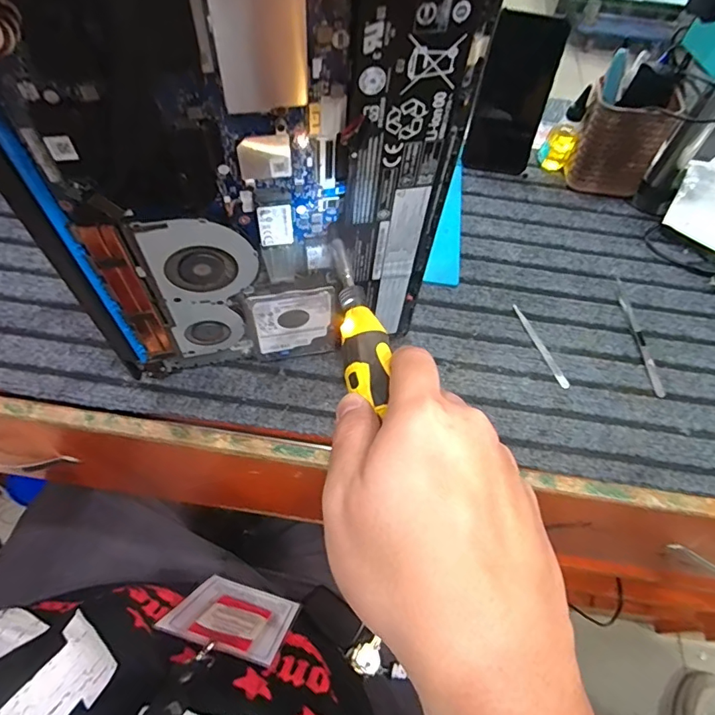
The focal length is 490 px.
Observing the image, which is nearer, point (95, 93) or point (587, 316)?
point (95, 93)

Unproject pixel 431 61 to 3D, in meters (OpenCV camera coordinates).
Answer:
(0.035, -0.141, 0.233)

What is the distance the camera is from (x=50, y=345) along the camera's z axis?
45.5cm

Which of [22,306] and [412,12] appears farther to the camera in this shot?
[22,306]

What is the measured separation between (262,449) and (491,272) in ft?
1.000

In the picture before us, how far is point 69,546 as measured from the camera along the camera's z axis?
54.3cm

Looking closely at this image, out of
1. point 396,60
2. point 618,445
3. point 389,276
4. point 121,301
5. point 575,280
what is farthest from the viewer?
point 575,280

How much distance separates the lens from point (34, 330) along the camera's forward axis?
18.37 inches

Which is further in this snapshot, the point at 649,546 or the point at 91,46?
the point at 649,546

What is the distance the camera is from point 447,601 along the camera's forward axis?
16.8 centimetres

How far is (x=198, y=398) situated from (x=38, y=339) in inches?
6.69

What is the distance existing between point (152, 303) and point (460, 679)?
293 mm

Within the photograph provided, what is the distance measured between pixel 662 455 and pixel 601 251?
0.804ft

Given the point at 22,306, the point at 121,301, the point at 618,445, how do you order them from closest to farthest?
1. the point at 121,301
2. the point at 618,445
3. the point at 22,306

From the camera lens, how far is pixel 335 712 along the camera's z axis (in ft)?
1.164

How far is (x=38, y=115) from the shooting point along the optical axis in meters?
0.223

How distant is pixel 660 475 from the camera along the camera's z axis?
420 mm

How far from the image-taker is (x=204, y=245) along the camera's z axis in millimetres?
308

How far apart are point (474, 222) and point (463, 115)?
0.993ft

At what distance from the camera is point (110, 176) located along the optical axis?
10.02 inches

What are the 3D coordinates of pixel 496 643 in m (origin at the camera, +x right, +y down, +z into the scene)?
(0.046, 0.095, 0.163)

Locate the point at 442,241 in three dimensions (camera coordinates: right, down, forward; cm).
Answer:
(9.4, -13.0, 54.3)

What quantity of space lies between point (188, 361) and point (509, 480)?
0.325 m
